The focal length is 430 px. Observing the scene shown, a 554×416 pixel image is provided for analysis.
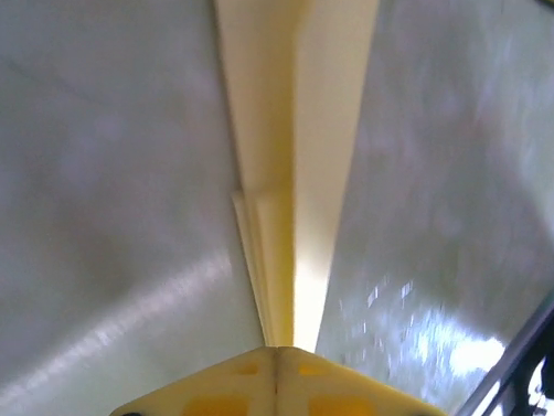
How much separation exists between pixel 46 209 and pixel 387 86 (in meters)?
0.13

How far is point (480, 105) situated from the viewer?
0.706 ft

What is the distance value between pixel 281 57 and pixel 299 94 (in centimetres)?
1.2

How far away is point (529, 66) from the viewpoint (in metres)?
0.24

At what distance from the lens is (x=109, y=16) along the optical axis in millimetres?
103

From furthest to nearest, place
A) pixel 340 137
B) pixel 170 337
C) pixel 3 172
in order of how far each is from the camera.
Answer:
pixel 340 137 → pixel 170 337 → pixel 3 172

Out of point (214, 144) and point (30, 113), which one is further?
point (214, 144)

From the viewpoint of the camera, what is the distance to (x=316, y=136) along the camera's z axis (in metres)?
0.14

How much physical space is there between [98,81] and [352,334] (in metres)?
0.13

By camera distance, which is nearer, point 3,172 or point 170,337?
point 3,172

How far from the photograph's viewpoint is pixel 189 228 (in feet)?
0.41

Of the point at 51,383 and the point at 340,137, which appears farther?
the point at 340,137

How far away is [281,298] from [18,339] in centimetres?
7.3

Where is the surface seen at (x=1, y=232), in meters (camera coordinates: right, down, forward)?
(-0.061, 0.005, 0.095)

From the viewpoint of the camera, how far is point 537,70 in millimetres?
250

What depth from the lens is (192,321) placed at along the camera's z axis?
128 millimetres

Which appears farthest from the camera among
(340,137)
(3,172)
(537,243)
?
(537,243)

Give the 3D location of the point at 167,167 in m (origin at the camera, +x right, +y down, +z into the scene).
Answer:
(-0.030, -0.011, 0.117)

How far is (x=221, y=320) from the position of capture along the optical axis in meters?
0.14

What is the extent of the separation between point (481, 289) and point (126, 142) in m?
0.21

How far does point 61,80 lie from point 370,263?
0.13 metres

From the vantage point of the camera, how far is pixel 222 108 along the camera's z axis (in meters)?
0.12

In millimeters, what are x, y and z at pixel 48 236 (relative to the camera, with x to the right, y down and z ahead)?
(-54, 7, 101)
